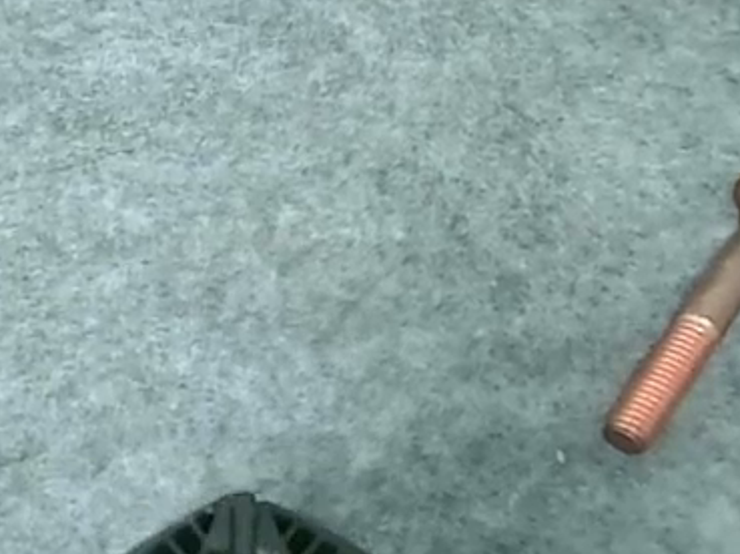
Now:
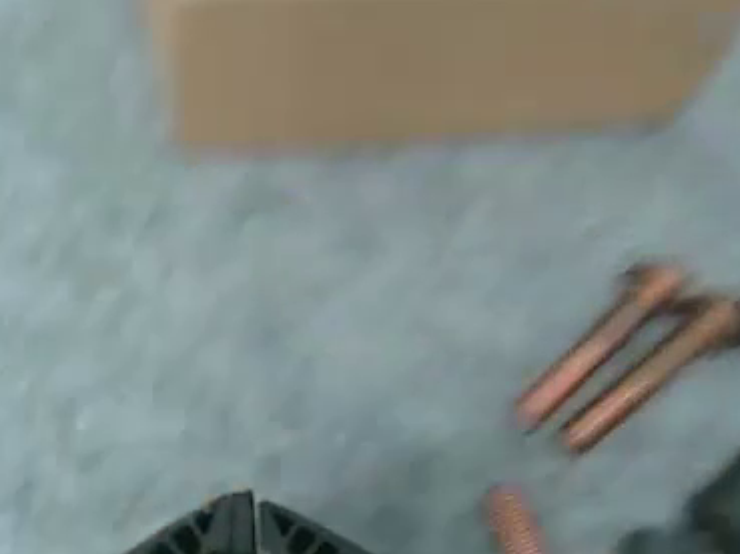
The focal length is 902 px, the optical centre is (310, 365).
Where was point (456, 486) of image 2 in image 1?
[738, 337]
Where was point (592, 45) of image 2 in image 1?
out of view
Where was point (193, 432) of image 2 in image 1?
[411, 240]
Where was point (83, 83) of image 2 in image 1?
out of view
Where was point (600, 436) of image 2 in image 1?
out of view
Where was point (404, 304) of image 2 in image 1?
[682, 107]
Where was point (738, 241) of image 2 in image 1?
out of view
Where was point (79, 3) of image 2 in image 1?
out of view
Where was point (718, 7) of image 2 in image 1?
out of view
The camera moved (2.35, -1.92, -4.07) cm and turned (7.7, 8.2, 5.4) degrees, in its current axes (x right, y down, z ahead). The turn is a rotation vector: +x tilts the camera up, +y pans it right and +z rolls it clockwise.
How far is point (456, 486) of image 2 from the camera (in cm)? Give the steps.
Match in image 1: (738, 337)
Lens distortion: small
Without the rotation = (738, 337) rotated by (-7.7, -8.2, -5.4) degrees = (591, 425)
Parallax in x = 591 - 456 = 135 px
Pixels from centre = 591 - 310 = 281 px
Depth = (focal length * move right - pixels from centre * move ahead) / parallax = (902 * 2.35 - 281 * (-4.07)) / 135 = (2119.7 - (-1143.67)) / 135 = 3263.37 / 135 = 24.2 cm
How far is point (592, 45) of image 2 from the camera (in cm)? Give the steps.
Match in image 1: out of view, so can't triangulate
Estimated depth ≈ 28.7 cm
